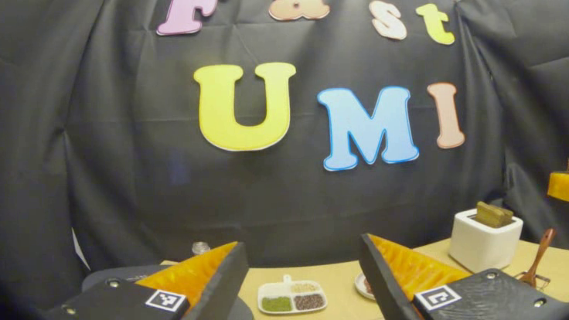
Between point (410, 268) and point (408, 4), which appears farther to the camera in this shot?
point (408, 4)

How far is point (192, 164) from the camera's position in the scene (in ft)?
2.572

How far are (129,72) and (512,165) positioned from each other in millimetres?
1445

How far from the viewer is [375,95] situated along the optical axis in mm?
834

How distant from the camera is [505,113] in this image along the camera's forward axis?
823 mm

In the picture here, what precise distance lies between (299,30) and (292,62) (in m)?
0.163

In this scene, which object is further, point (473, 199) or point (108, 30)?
point (473, 199)

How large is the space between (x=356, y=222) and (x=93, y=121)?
1.058 metres

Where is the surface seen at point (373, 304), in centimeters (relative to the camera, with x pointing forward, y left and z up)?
(49.3, -20.7, -42.3)

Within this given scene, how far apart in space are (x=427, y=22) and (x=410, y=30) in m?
0.130

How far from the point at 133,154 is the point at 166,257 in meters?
0.435

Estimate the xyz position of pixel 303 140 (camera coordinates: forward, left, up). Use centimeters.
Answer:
(82.0, -6.3, 7.4)

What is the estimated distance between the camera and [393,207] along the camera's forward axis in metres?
0.851

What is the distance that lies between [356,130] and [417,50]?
50.1 centimetres

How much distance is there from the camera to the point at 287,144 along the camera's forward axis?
81.6cm

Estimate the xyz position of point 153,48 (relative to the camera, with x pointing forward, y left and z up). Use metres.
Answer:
(0.783, 0.532, 0.471)

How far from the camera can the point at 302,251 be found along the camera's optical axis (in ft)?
2.720

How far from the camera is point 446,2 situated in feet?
2.615

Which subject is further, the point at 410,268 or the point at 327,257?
the point at 327,257

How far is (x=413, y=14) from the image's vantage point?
0.812 m

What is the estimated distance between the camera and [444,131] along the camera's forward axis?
2.801 feet
